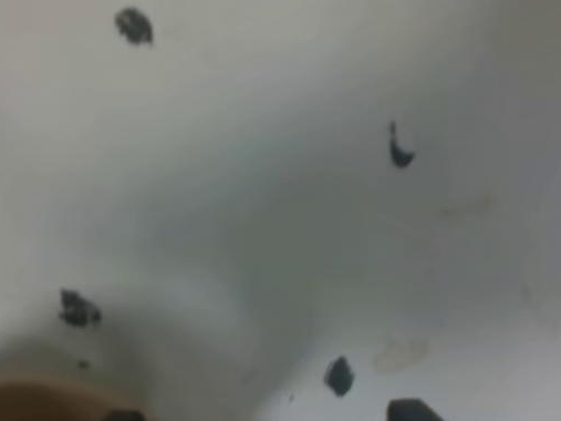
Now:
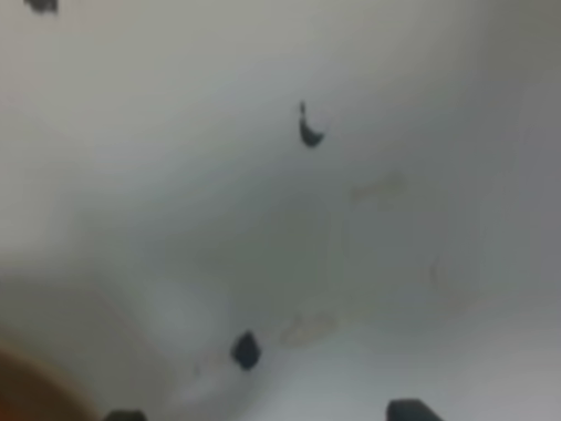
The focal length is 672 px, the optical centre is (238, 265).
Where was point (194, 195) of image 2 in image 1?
[283, 221]
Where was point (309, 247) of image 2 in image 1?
[401, 270]
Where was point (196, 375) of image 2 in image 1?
[290, 401]
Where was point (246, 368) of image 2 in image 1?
[339, 393]
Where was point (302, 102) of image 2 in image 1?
[392, 123]
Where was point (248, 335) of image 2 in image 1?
[341, 361]
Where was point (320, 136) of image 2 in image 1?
[410, 157]
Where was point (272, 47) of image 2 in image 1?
[359, 68]
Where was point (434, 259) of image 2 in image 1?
[530, 278]
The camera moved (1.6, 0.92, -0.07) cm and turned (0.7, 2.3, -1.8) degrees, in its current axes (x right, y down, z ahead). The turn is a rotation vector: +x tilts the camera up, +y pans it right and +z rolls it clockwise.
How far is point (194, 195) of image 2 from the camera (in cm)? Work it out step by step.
In image 1: (283, 221)
Lens distortion: small
Corrected for the turn = (283, 221) rotated by (-0.7, -2.3, 1.8) degrees = (257, 230)
Disparity in x = 257 - 194 = 63 px
Pixels from centre = 257 - 238 = 19 px
Depth = (focal length × move right - pixels from centre × move ahead) / disparity = (672 × 1.6 - 19 × (-0.07)) / 63 = (1075.2 - (-1.33)) / 63 = 1076.53 / 63 = 17.1 cm
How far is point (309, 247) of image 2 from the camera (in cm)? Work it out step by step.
In image 1: (401, 270)
Lens distortion: small
Corrected for the turn = (401, 270) rotated by (-0.7, -2.3, 1.8) degrees = (372, 283)
Disparity in x = 372 - 309 = 63 px
Pixels from centre = 372 - 238 = 134 px
Depth = (focal length × move right - pixels from centre × move ahead) / disparity = (672 × 1.6 - 134 × (-0.07)) / 63 = (1075.2 - (-9.38)) / 63 = 1084.58 / 63 = 17.2 cm
